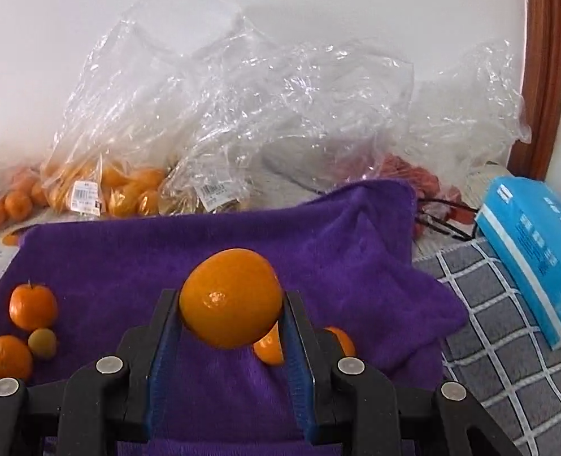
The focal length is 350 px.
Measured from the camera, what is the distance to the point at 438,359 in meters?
0.189

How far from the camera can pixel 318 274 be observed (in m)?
0.286

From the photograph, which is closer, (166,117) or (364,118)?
(364,118)

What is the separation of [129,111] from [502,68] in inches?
17.43

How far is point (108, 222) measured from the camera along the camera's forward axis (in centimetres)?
30.1

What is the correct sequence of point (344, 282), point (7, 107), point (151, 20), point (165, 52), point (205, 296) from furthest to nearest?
1. point (7, 107)
2. point (151, 20)
3. point (165, 52)
4. point (344, 282)
5. point (205, 296)

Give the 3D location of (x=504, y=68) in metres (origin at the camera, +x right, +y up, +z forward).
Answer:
(0.276, 0.182, 0.321)

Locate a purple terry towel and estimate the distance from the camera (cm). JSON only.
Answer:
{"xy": [337, 245], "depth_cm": 29.6}

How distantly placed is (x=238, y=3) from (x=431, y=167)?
294 millimetres

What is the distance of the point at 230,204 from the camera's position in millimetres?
339

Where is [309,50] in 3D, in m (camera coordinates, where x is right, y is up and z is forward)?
(0.023, 0.120, 0.216)

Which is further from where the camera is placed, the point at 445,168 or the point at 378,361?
the point at 445,168

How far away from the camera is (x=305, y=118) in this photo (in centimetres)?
29.4

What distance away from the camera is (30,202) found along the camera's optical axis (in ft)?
1.219

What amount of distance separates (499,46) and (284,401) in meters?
0.435

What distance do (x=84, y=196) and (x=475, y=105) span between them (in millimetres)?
471

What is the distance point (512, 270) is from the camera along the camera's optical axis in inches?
10.23

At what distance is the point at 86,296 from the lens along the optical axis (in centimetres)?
26.6
